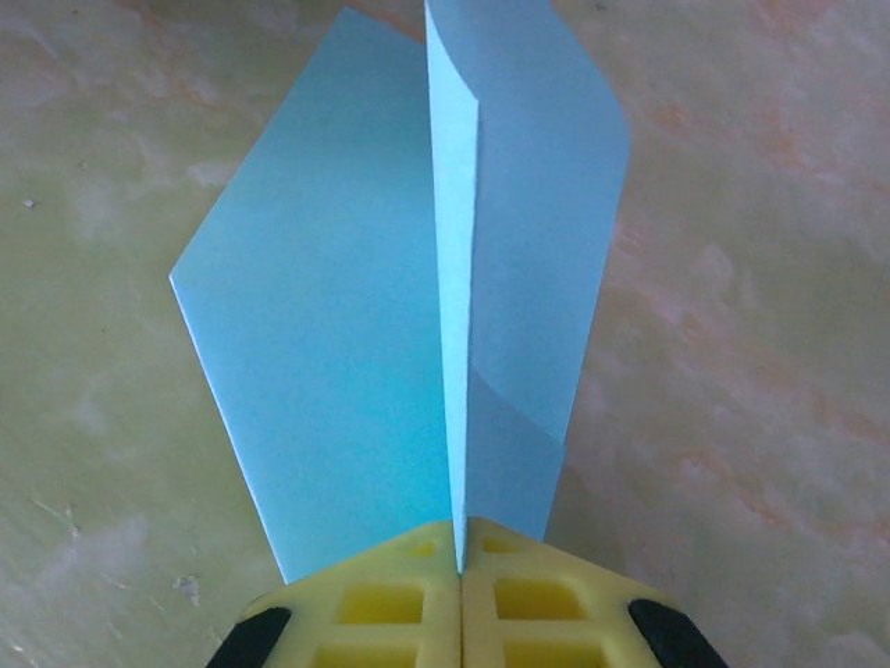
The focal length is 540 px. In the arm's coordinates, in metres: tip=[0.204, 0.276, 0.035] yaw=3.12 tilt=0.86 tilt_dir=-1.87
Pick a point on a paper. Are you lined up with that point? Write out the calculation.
Paper: pixel (387, 281)
Going straight down, the gripper lands at: (423, 548)
Offset right in the picture ~ -0.010 m
Offset up in the picture ~ 0.062 m
Picture right, in the arm's axes = (cos(yaw), sin(yaw)) = (cos(3.12), sin(3.12)) = (-1.000, 0.022)
Picture up, in the arm's axes = (-sin(yaw), cos(yaw)) = (-0.022, -1.000)
Move = offset right * picture right + offset up * picture up = -0.010 * (-1.000, 0.022) + 0.062 * (-0.022, -1.000) = (0.009, -0.062) m
Goal = tip + move = (0.204, 0.276) + (0.009, -0.062) = (0.213, 0.214) m
Length of the move = sqrt(0.009**2 + (-0.062)**2) = 0.063 m
Lined up (within 0.02 m)? 0.063 >= 0.02, so no
